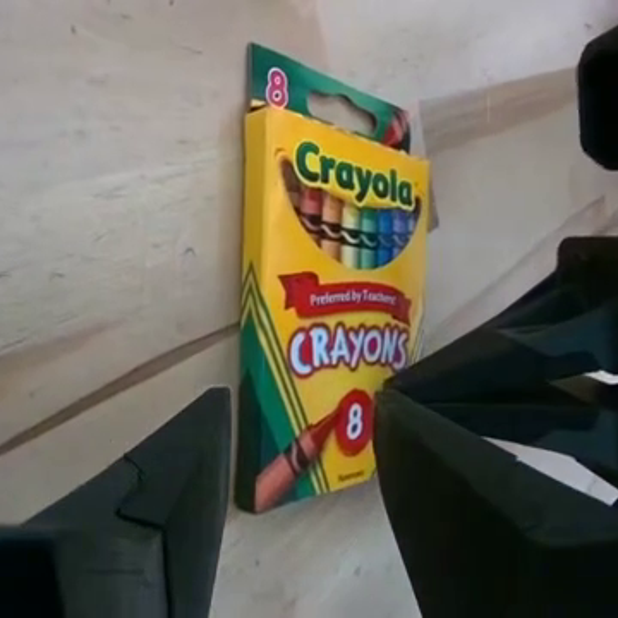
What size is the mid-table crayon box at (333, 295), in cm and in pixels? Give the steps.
True size ≈ 11.5 cm
Edge pixels: (329, 492), (339, 83)
Size in the image = √((339 − 329)² + (492 − 83)²) = 409 px
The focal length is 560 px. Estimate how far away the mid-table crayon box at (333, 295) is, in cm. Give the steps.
Distance from the camera = focal length × true size / size in the image = 560 × 11.5 / 409 = 15.7 cm
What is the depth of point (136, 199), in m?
0.12
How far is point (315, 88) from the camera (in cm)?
15.4
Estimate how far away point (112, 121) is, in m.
0.12
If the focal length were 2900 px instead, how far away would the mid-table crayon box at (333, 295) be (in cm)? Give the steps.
Distance from the camera = focal length × true size / size in the image = 2900 × 11.5 / 409 = 81.5 cm
